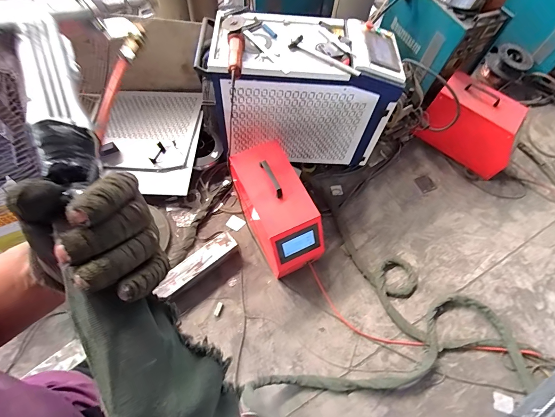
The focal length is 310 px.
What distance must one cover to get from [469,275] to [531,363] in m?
0.448

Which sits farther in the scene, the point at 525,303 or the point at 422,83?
the point at 422,83

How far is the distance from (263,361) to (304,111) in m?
1.182

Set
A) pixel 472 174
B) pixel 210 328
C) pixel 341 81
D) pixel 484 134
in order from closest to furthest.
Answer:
pixel 341 81 < pixel 210 328 < pixel 484 134 < pixel 472 174

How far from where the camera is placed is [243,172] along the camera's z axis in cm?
144.8

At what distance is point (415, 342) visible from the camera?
4.803ft

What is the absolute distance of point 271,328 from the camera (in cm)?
146.3

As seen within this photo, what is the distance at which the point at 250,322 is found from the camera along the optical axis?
147.5 centimetres

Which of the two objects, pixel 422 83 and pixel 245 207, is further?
pixel 422 83

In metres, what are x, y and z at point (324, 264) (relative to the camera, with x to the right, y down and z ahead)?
(0.248, 0.293, 1.618)

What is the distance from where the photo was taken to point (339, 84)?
1.324 meters

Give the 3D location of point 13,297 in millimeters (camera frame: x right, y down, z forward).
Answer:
(-266, 89, 310)

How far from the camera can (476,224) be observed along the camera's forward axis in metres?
1.774

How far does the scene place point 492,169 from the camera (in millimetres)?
1828

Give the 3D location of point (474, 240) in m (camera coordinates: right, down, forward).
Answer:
(1.113, 0.179, 1.735)

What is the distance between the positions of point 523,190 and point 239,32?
1900mm

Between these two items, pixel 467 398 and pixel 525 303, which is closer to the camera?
pixel 467 398

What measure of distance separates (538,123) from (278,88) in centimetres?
197.4

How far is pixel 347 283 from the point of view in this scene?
157.8cm

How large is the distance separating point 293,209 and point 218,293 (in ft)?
1.896

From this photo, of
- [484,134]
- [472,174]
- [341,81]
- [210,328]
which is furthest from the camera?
[472,174]

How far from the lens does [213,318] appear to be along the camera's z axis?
1.472m

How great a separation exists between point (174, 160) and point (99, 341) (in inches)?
63.66
